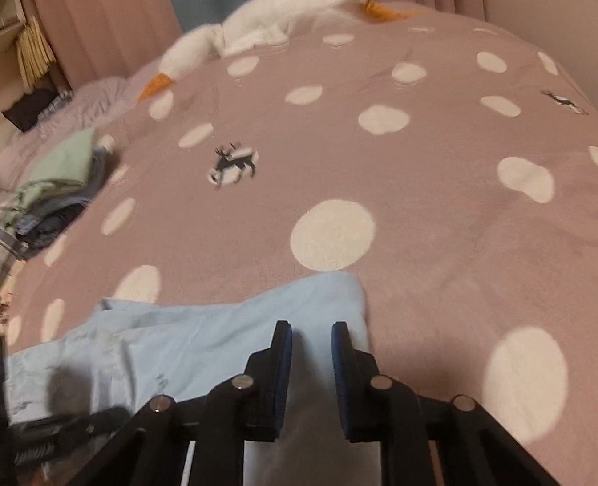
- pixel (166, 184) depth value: 356 millimeters
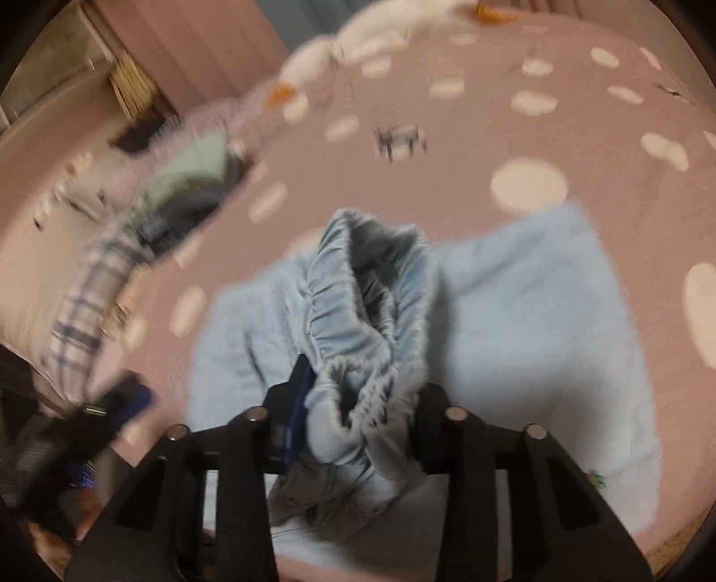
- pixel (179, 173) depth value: 385 millimeters
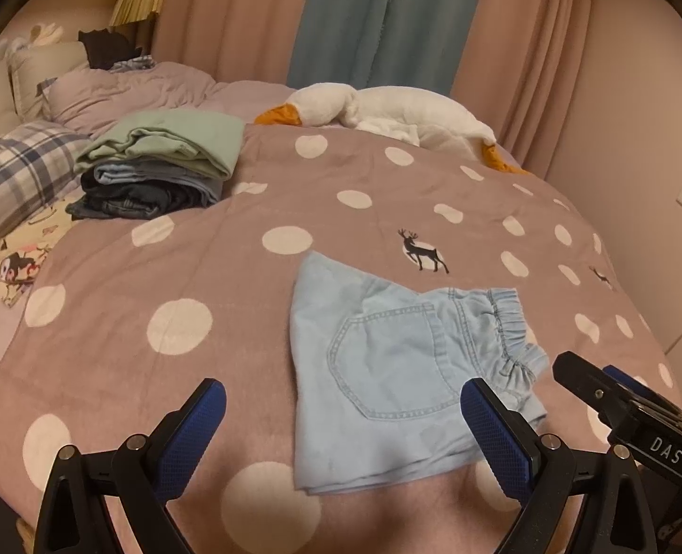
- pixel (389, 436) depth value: 188 millimeters
